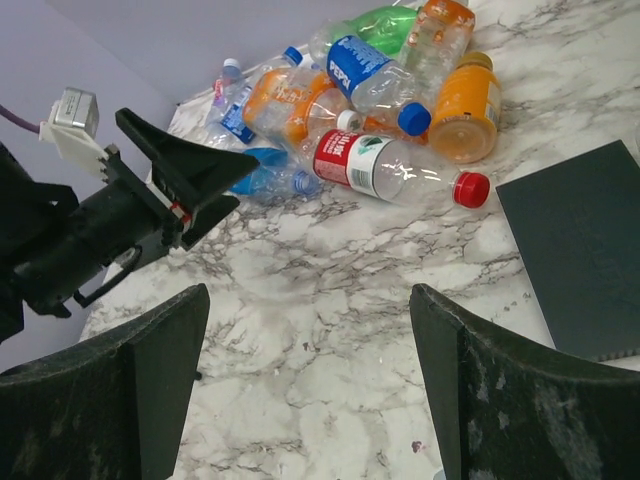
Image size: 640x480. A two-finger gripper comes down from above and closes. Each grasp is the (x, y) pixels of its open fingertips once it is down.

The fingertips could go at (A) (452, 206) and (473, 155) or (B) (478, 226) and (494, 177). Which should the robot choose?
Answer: B

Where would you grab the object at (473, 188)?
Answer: [[442, 194], [515, 201]]

